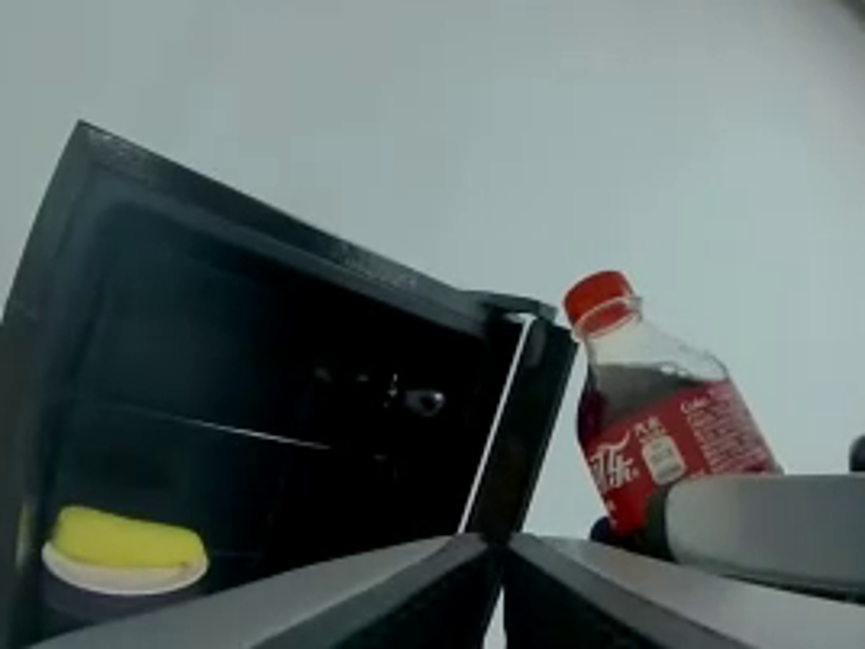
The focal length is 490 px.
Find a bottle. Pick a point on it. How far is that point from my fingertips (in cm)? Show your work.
Where the fingertips would meet: pixel (532, 514), depth ≈ 11.0 cm
Bottle: pixel (663, 414), depth ≈ 14.6 cm
Forward = object depth - fingertip depth = 14.6 - 11.0 = 3.6 cm
Right of the fingertips ≈ 4.3 cm
Down from the fingertips ≈ -1.4 cm
Distance = √(forward² + right² + down²) = √(3.6² + 4.3² + (-1.4)²) = 5.8 cm
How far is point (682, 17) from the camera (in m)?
1.278
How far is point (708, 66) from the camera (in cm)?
128.8
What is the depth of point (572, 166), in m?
1.140
